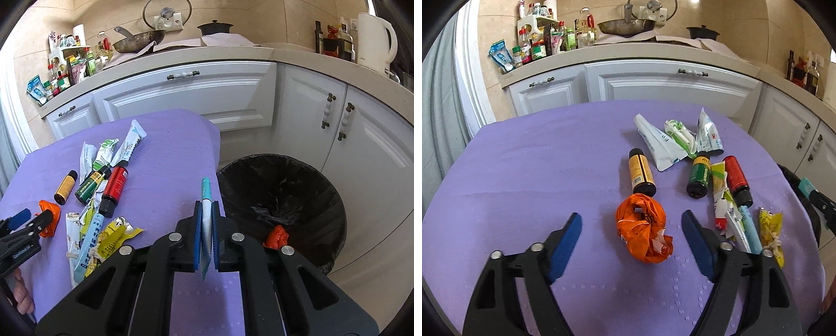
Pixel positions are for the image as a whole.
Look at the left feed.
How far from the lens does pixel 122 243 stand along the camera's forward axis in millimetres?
133

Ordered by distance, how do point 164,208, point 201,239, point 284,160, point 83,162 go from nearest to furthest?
point 201,239, point 164,208, point 83,162, point 284,160

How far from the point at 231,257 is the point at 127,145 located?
24.7 cm

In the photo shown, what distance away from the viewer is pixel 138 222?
0.503 ft

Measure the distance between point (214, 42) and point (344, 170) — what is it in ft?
2.241

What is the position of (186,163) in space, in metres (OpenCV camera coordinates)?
(-0.029, -0.004, 0.221)

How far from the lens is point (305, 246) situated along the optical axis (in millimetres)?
232

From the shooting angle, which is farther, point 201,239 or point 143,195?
point 143,195

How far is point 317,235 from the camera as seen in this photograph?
22.1 cm

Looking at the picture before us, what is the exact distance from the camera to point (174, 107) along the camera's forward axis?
1.949 feet

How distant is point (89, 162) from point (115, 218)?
5.53 inches

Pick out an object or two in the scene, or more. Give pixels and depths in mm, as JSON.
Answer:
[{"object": "black trash bin", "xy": [289, 196], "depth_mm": 340}, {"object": "thin teal packet", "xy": [206, 196], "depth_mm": 123}]

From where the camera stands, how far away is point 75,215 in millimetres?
132

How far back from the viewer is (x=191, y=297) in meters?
0.093

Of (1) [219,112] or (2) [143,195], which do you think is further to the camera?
(1) [219,112]

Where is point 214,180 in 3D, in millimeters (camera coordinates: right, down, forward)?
(9, 16, 196)

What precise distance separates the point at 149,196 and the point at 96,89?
0.628 metres

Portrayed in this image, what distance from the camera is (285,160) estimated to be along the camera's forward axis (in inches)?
12.94
